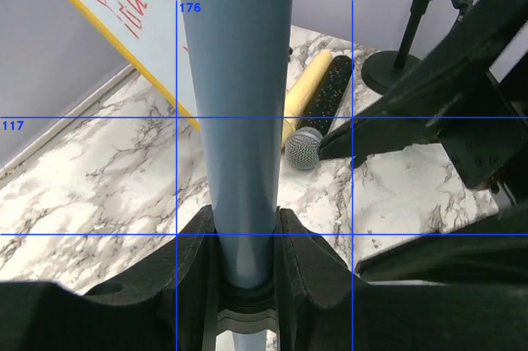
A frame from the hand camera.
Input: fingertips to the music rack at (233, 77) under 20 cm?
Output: yep
